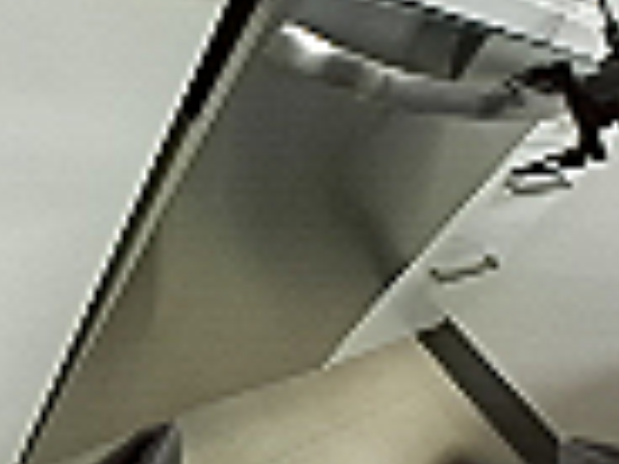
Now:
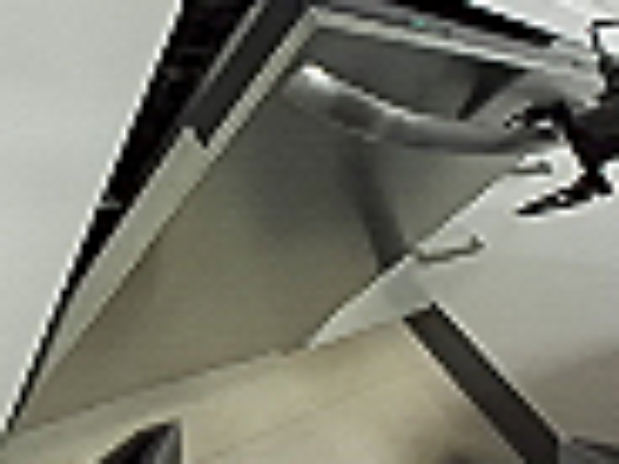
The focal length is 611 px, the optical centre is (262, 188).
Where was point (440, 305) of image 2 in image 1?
[453, 320]
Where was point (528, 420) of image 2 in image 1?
[545, 439]
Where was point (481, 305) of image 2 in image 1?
[495, 322]
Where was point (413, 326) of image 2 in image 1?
[426, 342]
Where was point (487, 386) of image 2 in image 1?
[503, 404]
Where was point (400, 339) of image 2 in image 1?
[414, 356]
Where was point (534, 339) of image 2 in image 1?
[551, 357]
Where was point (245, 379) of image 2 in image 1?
[259, 401]
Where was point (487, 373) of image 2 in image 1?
[503, 391]
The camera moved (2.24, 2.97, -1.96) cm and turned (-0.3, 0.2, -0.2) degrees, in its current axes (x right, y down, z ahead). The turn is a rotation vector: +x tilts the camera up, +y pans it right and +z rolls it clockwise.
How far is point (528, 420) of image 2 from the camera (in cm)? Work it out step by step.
Same point in image 1: (545, 439)
Lens distortion: small
Without the rotation = (545, 439) rotated by (0.3, -0.2, 0.2) degrees = (541, 436)
Disparity in y = 436 − 420 = 16 px
Pixels from centre = 436 − 188 = 248 px
Depth = (focal length × move down − pixels from centre × move ahead) / disparity = (611 × 2.97 − 248 × (-1.96)) / 16 = (1814.67 − (-486.08)) / 16 = 2300.75 / 16 = 143.8 cm
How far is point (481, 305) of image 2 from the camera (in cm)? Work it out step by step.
Same point in image 1: (495, 322)
Lens distortion: small
Without the rotation = (495, 322) rotated by (0.3, -0.2, 0.2) degrees = (492, 319)
Disparity in y = 319 − 305 = 14 px
Pixels from centre = 319 − 188 = 131 px
Depth = (focal length × move down − pixels from centre × move ahead) / disparity = (611 × 2.97 − 131 × (-1.96)) / 14 = (1814.67 − (-256.76)) / 14 = 2071.43 / 14 = 148.0 cm
